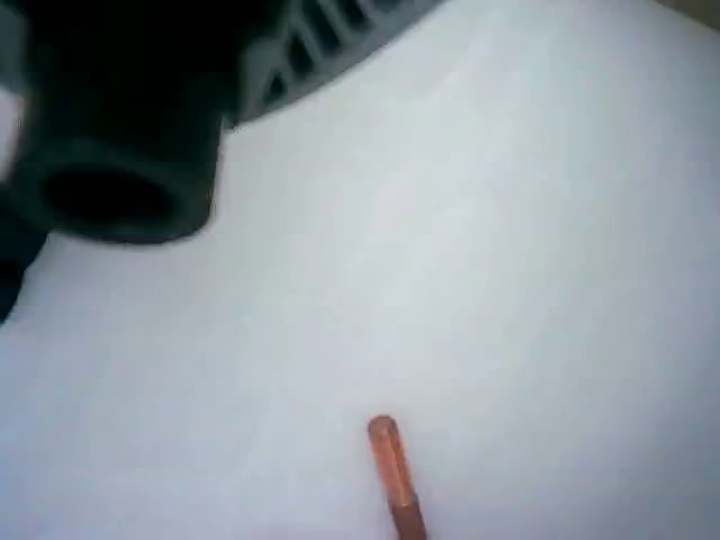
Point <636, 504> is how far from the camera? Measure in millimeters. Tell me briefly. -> Close to 232 millimetres.
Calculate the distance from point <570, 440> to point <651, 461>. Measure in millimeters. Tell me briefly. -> roughly 36 millimetres
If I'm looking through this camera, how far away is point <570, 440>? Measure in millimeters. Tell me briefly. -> 249 millimetres, roughly.
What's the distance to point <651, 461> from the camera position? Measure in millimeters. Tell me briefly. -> Roughly 239 millimetres.
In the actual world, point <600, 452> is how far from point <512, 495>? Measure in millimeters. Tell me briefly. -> ~47 millimetres
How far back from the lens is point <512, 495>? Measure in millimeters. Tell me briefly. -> Somewhere near 243 millimetres.
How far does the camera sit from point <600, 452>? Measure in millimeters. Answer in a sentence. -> It's 245 millimetres away.
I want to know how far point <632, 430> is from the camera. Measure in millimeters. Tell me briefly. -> Looks like 247 millimetres.
